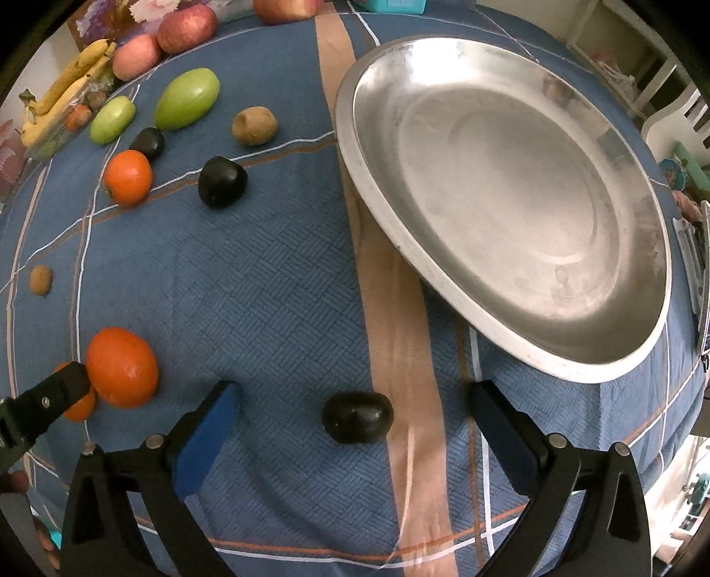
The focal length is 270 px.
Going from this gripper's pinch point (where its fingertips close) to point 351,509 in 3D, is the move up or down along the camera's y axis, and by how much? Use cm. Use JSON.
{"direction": "down", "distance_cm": 5.5}

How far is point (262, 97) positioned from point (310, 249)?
0.404ft

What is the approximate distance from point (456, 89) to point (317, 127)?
105 mm

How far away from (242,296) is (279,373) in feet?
0.125

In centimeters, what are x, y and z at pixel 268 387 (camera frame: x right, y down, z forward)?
(-3.6, 3.5, 10.9)

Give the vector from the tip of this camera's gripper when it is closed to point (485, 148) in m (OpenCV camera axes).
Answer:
(0.077, -0.130, 0.000)

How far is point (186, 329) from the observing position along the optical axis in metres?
0.113

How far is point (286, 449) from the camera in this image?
0.339ft

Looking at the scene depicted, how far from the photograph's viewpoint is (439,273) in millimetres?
83

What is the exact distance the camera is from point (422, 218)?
117mm

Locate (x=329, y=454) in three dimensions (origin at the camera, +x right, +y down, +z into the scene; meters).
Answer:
(-0.010, 0.063, 0.103)

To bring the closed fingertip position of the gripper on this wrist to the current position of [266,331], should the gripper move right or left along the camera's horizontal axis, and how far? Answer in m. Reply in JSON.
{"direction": "left", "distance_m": 0.038}

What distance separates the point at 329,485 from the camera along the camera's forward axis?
0.100 meters

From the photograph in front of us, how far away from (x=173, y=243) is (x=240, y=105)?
0.105 metres

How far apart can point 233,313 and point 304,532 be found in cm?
11.0

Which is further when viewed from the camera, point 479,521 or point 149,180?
point 149,180

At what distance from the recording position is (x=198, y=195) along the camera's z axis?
0.125 m

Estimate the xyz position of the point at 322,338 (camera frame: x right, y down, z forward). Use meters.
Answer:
(-0.013, 0.014, 0.112)

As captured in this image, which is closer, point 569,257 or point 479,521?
point 479,521

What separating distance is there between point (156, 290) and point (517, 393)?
18.7 centimetres

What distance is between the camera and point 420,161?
4.93 inches

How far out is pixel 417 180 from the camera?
4.82 inches

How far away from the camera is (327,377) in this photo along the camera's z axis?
0.360 feet

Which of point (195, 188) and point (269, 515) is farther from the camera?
point (195, 188)

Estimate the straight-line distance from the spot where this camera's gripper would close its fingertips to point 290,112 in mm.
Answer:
159
